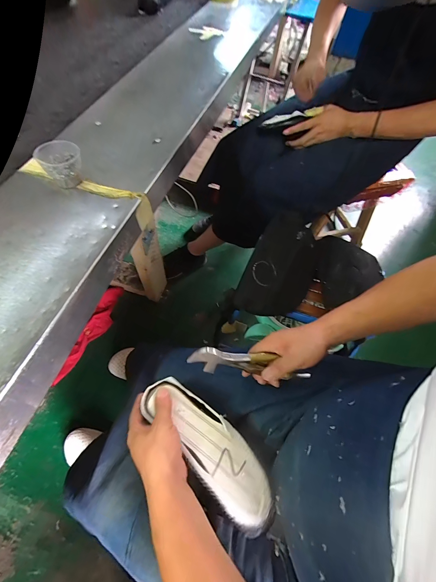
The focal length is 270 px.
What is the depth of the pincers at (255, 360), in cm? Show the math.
Edge pixels: (186, 360), (308, 372)
Actual size ≈ 19.0 cm
Size in pixels = √((308 - 186)² + (372 - 360)²) = 123 px
Depth = focal length · actual size / size in pixels = 270 · 19.0 / 123 = 41.7 cm
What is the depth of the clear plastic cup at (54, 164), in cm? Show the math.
Edge pixels: (32, 155), (81, 156)
Actual size ≈ 7.9 cm
Size in pixels = √((81 - 32)² + (156 - 155)²) = 49 px
Depth = focal length · actual size / size in pixels = 270 · 7.9 / 49 = 43.5 cm
